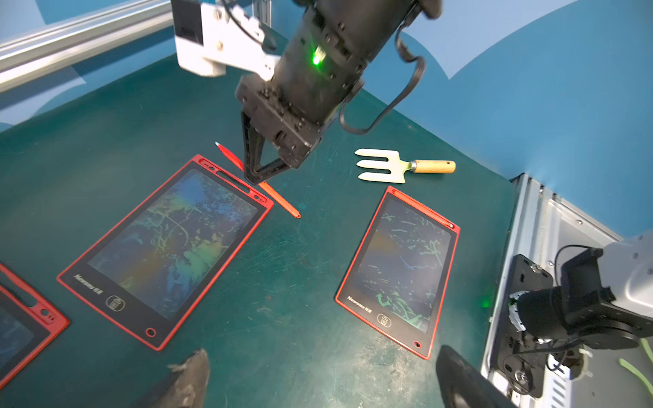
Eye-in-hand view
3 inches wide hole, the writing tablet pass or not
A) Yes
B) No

B

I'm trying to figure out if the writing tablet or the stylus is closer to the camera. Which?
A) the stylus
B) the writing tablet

B

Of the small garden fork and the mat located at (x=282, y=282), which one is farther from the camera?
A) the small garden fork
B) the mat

A

